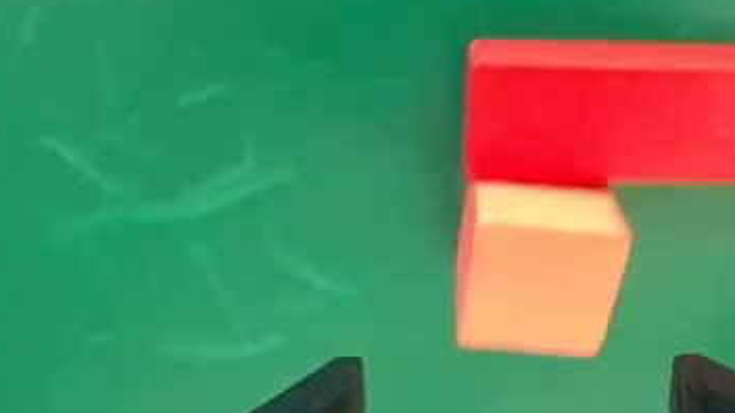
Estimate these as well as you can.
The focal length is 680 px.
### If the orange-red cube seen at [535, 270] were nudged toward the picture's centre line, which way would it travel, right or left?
left

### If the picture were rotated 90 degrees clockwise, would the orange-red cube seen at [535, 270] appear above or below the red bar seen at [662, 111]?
above

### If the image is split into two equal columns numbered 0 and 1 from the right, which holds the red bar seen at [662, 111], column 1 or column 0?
column 0

